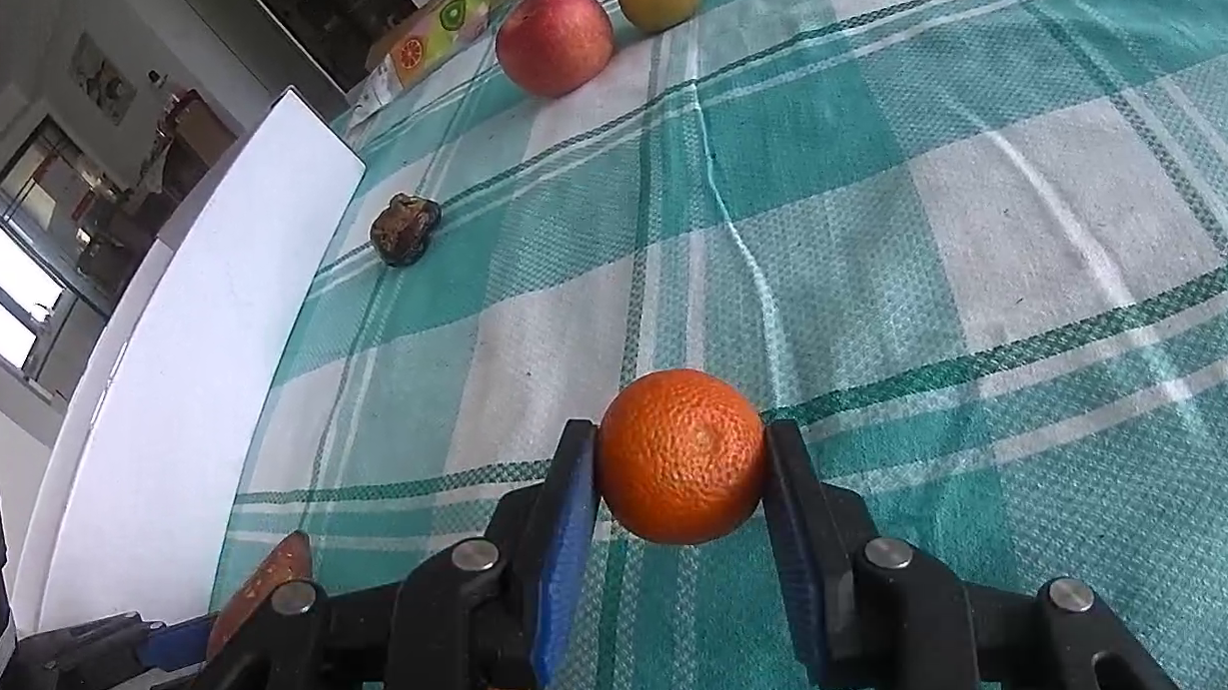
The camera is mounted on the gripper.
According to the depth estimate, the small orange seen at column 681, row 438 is 10.9 cm from the camera.
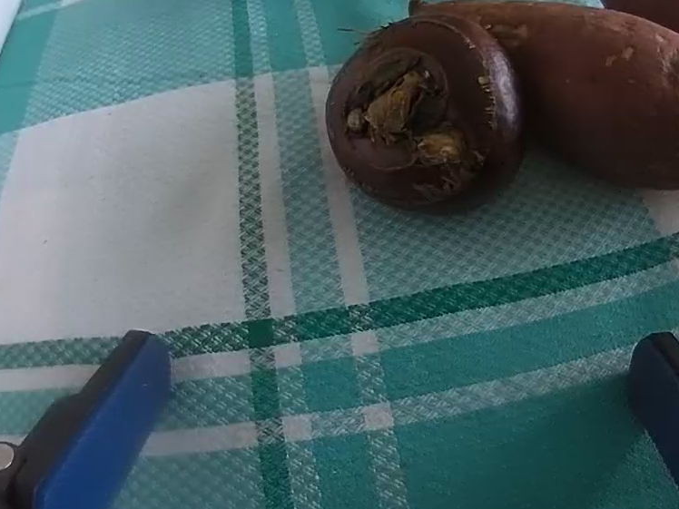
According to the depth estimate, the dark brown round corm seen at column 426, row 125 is 11.6 cm from the camera.
